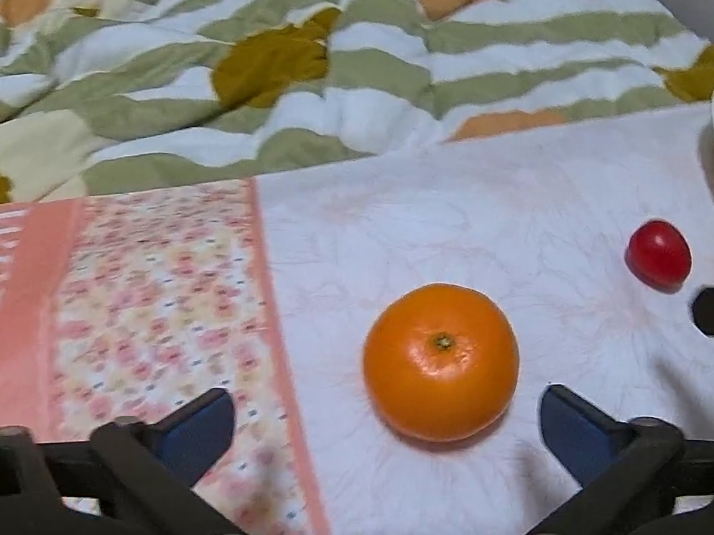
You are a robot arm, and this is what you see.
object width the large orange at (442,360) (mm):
56
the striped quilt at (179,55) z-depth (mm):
629
